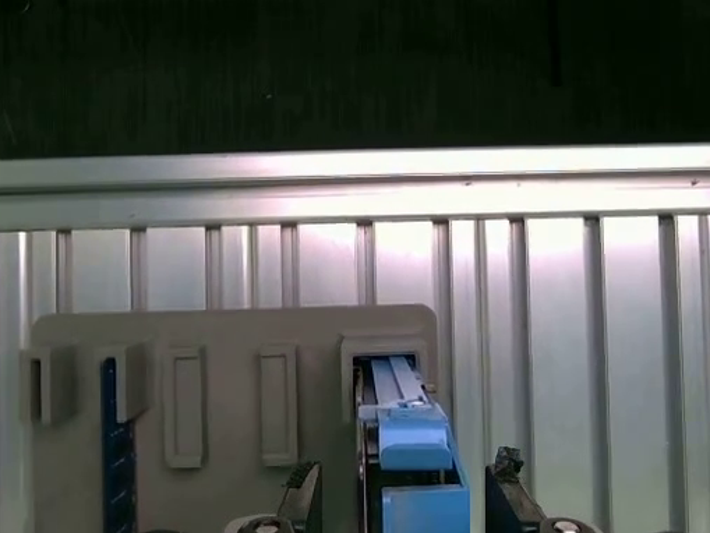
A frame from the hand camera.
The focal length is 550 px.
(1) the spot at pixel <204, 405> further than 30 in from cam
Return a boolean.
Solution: False
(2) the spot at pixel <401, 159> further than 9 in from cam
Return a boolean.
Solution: True
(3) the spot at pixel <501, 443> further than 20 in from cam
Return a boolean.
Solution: False
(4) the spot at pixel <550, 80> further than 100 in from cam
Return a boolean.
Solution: False
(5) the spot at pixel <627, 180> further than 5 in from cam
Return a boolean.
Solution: True
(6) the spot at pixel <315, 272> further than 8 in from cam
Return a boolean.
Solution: True
